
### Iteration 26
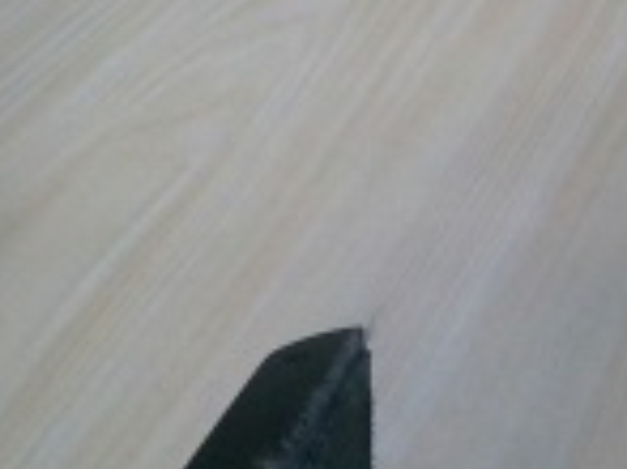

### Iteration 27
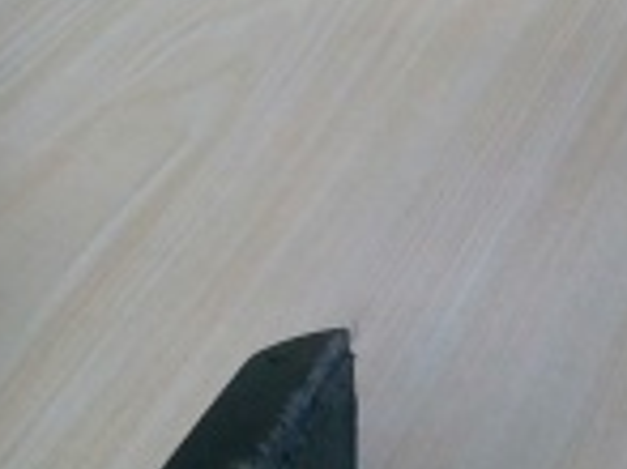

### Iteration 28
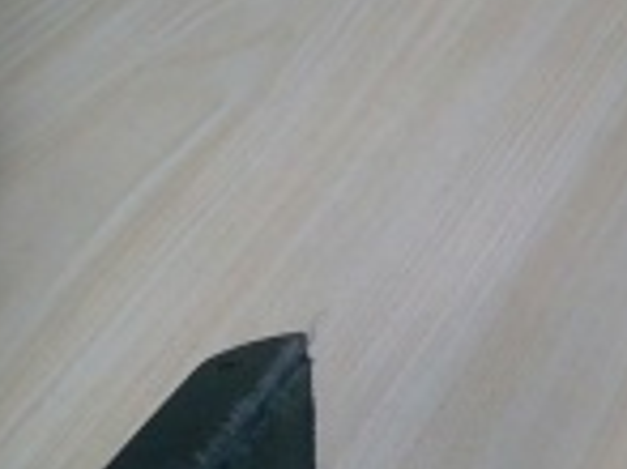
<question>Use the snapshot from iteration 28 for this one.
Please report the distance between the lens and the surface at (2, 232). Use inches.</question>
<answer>9.2</answer>
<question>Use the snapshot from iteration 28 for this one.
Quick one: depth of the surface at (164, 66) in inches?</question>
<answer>10.5</answer>
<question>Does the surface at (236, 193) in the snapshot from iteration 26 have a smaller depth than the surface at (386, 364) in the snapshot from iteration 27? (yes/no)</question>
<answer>no</answer>
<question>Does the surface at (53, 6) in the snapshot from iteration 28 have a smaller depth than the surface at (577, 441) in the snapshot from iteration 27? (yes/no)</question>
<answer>no</answer>
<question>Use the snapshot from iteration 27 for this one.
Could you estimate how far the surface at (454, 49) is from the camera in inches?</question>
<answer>10.2</answer>
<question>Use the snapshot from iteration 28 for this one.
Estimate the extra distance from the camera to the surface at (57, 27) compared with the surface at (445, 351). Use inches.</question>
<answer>3.9</answer>
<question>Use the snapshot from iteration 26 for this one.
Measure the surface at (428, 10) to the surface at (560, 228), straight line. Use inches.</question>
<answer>4.0</answer>
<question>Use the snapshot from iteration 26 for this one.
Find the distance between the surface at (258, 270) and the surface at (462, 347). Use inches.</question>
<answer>2.2</answer>
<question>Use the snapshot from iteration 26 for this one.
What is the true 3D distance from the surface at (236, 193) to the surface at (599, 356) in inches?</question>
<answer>4.1</answer>
